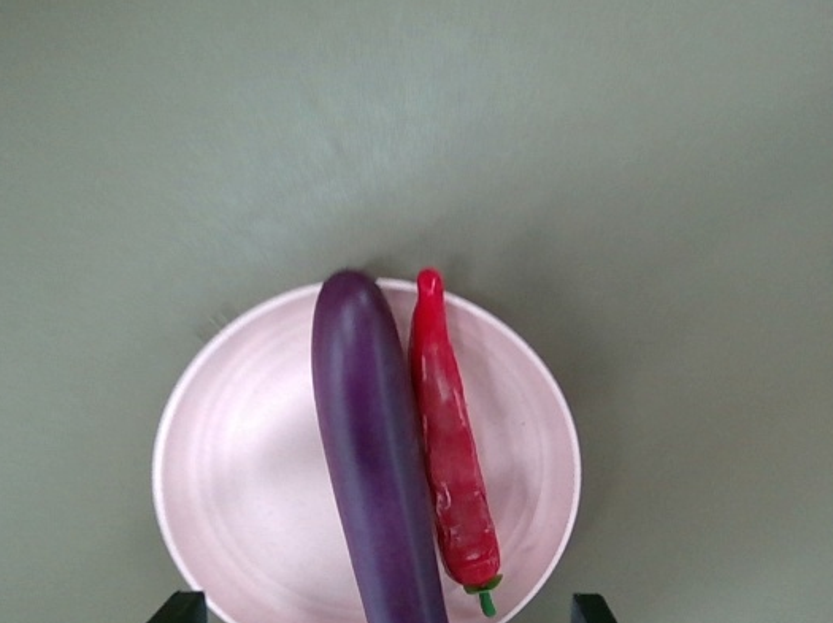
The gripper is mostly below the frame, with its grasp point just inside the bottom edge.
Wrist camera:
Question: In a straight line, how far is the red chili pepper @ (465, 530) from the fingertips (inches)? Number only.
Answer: 5.0

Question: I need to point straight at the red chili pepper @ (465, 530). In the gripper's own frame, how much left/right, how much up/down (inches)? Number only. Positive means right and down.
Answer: [1.0, 0.8]

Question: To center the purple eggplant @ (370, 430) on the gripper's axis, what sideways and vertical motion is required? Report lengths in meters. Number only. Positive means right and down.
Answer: [-0.014, -0.032]

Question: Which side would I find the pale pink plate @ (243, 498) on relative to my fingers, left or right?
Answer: left

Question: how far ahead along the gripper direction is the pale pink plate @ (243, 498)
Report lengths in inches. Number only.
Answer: 5.6

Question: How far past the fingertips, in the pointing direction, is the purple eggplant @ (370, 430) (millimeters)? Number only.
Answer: 90

